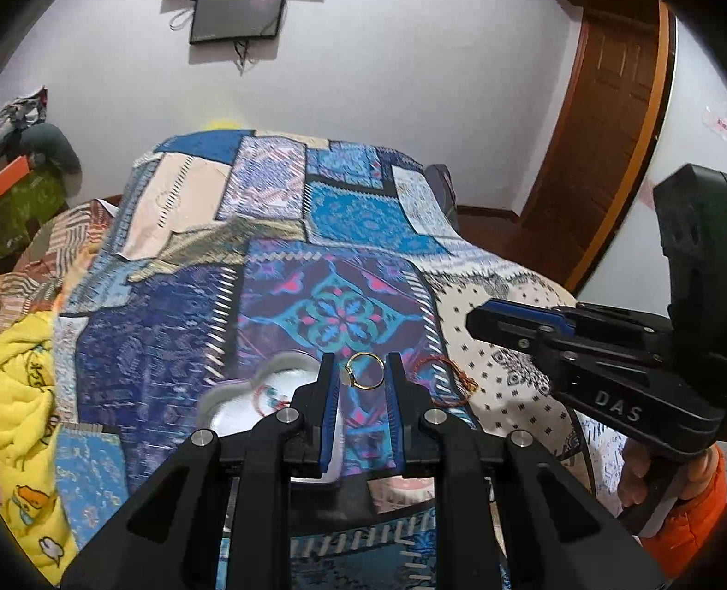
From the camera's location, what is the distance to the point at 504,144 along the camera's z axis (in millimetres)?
1561

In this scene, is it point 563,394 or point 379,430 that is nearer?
point 563,394

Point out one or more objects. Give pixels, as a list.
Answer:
- orange sleeve (690,515)
- white dish (270,404)
- thin gold ring (365,372)
- fluffy yellow blanket (21,363)
- brown wooden door (598,132)
- thin red cord (448,377)

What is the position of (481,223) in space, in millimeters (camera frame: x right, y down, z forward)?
(851, -516, 1878)

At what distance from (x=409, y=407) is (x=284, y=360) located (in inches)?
5.17

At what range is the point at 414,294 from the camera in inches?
11.86

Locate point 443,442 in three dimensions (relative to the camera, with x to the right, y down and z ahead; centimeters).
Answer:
(2.2, 4.1, 6.8)

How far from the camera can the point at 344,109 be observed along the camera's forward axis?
1.189 metres

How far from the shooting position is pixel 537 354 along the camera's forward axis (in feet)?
0.340

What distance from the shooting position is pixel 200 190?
473 millimetres

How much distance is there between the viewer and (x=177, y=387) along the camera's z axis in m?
0.175

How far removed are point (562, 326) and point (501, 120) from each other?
1894 mm

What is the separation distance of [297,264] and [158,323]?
15.7 centimetres

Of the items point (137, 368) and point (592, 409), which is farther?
point (137, 368)

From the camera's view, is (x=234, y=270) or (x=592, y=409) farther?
(x=234, y=270)

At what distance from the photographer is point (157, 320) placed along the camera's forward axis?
0.688ft

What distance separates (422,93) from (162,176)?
1352 millimetres

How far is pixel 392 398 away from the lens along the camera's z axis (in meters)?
0.093
